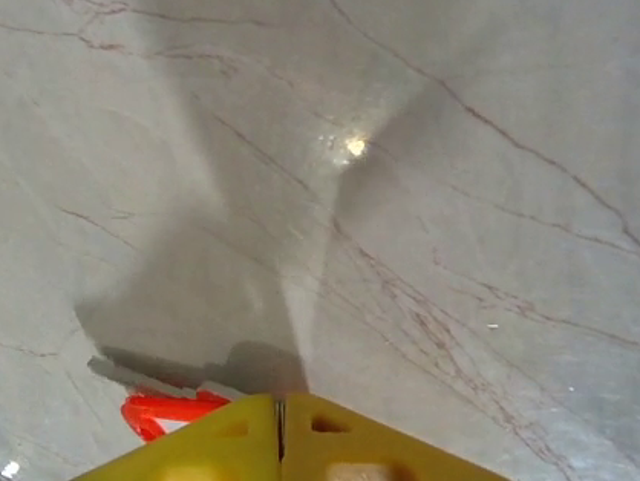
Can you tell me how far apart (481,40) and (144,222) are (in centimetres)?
6.1

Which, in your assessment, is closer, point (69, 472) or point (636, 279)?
point (636, 279)

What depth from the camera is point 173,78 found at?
0.08 metres

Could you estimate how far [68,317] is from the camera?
0.12 m

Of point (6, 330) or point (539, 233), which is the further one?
point (6, 330)

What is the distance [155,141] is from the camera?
0.290 feet

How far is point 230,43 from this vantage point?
74mm

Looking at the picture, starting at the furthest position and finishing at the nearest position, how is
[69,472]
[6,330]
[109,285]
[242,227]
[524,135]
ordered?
[69,472]
[6,330]
[109,285]
[242,227]
[524,135]

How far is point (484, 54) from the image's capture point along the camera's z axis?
6.3cm

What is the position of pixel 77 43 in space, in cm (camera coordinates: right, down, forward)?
(-3.6, -2.9, 8.5)

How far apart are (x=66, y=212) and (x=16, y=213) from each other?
0.051 ft

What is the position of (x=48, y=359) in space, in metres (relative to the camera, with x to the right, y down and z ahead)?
(-0.064, 0.028, 0.139)

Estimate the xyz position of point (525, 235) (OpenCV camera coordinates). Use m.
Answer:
(0.024, -0.001, 0.072)

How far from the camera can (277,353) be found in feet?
0.33

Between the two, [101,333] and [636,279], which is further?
[101,333]

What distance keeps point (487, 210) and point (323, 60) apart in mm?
26

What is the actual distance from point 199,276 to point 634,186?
0.07m

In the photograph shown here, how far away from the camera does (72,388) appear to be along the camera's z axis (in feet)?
0.46

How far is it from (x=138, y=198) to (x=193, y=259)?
14 millimetres

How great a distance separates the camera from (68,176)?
0.332 feet

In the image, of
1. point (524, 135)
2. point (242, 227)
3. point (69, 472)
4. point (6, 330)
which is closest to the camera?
point (524, 135)

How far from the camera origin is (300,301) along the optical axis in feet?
0.30

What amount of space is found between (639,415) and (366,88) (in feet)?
0.17
